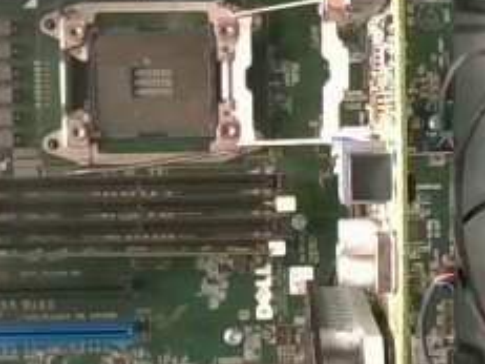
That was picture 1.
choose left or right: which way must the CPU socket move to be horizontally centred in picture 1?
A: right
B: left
A
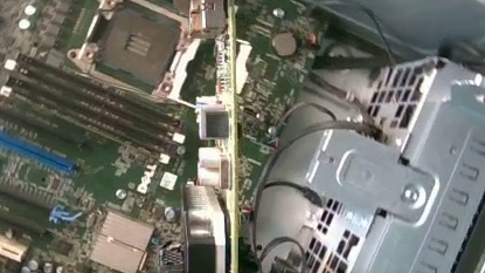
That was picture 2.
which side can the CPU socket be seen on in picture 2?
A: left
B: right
A
